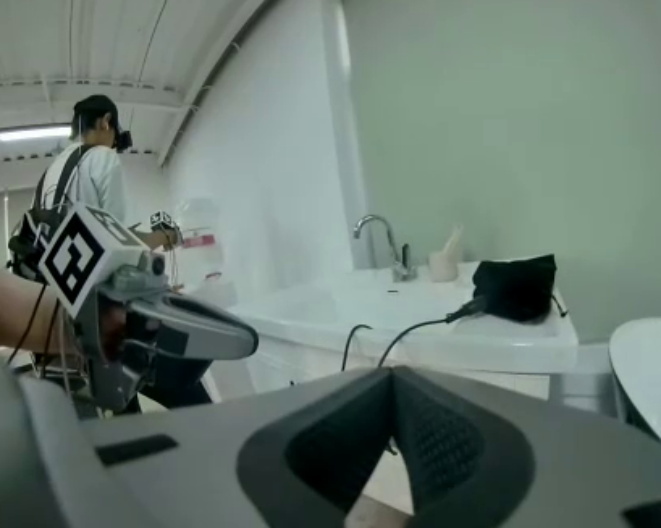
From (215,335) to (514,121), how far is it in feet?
3.383

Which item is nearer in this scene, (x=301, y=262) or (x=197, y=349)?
(x=197, y=349)

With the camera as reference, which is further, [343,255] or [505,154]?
[343,255]

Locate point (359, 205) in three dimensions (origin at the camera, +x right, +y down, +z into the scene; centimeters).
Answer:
(13.1, -27.2, 111.5)

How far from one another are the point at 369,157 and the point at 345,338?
0.902 meters

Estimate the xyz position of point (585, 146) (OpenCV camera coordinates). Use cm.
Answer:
(83.5, -39.7, 47.8)

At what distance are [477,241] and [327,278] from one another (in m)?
0.682

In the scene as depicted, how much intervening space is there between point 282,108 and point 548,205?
56.95 inches

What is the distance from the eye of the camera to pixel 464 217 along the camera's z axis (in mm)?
833

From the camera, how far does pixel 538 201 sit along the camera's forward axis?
632 millimetres

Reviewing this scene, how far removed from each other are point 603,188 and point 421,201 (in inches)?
27.74

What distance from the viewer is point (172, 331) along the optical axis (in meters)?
0.163

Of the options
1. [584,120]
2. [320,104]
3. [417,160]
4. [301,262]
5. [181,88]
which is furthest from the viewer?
[181,88]

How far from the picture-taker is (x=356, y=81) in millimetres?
1068

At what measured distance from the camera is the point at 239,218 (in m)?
1.829

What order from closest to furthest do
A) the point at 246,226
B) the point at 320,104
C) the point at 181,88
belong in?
the point at 320,104, the point at 246,226, the point at 181,88

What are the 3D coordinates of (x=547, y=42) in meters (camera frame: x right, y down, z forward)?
(0.749, -0.831, 0.458)

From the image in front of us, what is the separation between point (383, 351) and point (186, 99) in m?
3.210

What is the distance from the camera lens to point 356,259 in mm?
1084

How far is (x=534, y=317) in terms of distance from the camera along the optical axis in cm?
32.9

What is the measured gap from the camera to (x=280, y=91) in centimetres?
129.8

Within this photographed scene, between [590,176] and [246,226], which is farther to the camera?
[246,226]

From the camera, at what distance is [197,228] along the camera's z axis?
141.2 centimetres
